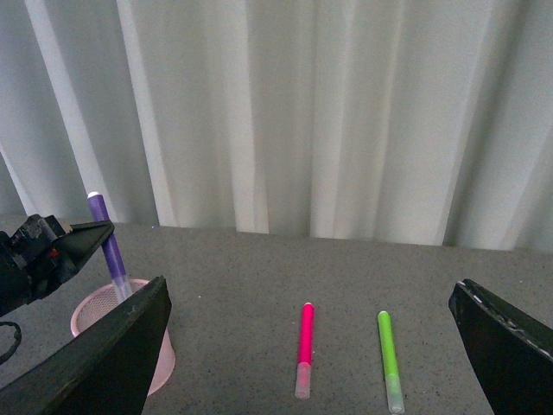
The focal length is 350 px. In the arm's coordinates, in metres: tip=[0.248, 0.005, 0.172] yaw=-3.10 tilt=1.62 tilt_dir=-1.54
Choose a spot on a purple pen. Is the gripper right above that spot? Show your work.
Purple pen: at (97, 203)
Where the gripper would land: below the image
Offset right in the image ~ -0.181 m
Offset up in the image ~ 0.215 m
Image right, in the arm's axes = (cos(yaw), sin(yaw)) = (cos(-3.10), sin(-3.10)) = (-0.999, -0.042)
Image up, in the arm's axes = (-sin(yaw), cos(yaw)) = (0.042, -0.999)
Move = offset right * image right + offset up * image up = -0.181 * (-0.999, -0.042) + 0.215 * (0.042, -0.999) = (0.190, -0.207) m
Goal = tip + move = (0.248, 0.005) + (0.190, -0.207) = (0.438, -0.202) m
Distance to move = sqrt(0.190**2 + (-0.207)**2) = 0.281 m
Lined up (within 0.02 m)? 0.281 >= 0.02, so no
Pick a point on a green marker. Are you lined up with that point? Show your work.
Green marker: at (394, 393)
Where the gripper would land: below the image
Offset right in the image ~ 0.107 m
Offset up in the image ~ 0.152 m
Image right, in the arm's axes = (cos(yaw), sin(yaw)) = (cos(-3.10), sin(-3.10)) = (-0.999, -0.042)
Image up, in the arm's axes = (-sin(yaw), cos(yaw)) = (0.042, -0.999)
Move = offset right * image right + offset up * image up = 0.107 * (-0.999, -0.042) + 0.152 * (0.042, -0.999) = (-0.101, -0.156) m
Goal = tip + move = (0.248, 0.005) + (-0.101, -0.156) = (0.147, -0.151) m
Distance to move = sqrt((-0.101)**2 + (-0.156)**2) = 0.186 m
Lined up (within 0.02 m)? 0.186 >= 0.02, so no
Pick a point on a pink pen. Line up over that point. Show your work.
Pink pen: at (308, 313)
Where the gripper would land: below the image
Offset right in the image ~ 0.026 m
Offset up in the image ~ 0.267 m
Image right, in the arm's axes = (cos(yaw), sin(yaw)) = (cos(-3.10), sin(-3.10)) = (-0.999, -0.042)
Image up, in the arm's axes = (-sin(yaw), cos(yaw)) = (0.042, -0.999)
Move = offset right * image right + offset up * image up = 0.026 * (-0.999, -0.042) + 0.267 * (0.042, -0.999) = (-0.015, -0.268) m
Goal = tip + move = (0.248, 0.005) + (-0.015, -0.268) = (0.233, -0.263) m
Distance to move = sqrt((-0.015)**2 + (-0.268)**2) = 0.268 m
Lined up before moving (within 0.02 m)? 0.268 >= 0.02, so no
